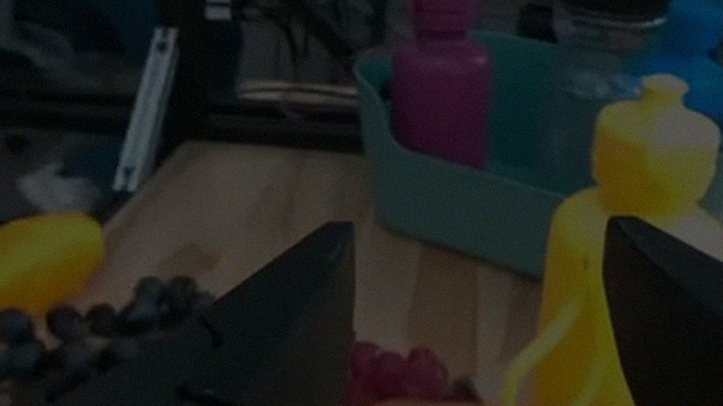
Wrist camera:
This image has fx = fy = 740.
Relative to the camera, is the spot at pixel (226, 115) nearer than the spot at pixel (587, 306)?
no
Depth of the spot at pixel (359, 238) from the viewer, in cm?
55.4
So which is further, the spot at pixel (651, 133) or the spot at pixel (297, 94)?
spot at pixel (297, 94)
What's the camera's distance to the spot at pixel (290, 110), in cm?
74.8
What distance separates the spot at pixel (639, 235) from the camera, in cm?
9.5
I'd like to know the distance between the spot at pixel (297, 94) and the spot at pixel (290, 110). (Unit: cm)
5.8
